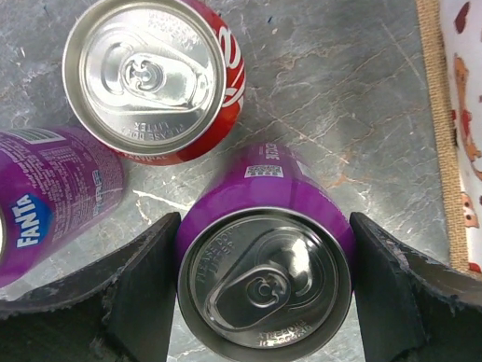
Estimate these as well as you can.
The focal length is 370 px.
Determine whether the purple can near (x=265, y=243) is wider than 40 mm.
1. Yes 2. No
1. Yes
